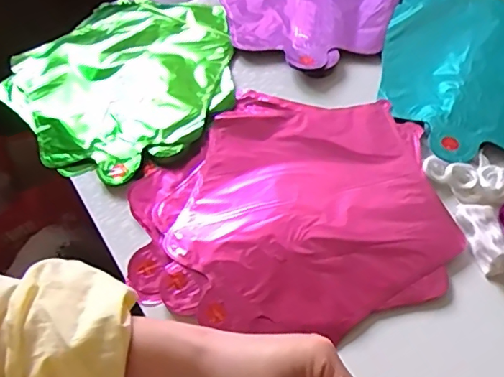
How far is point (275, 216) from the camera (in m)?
0.461
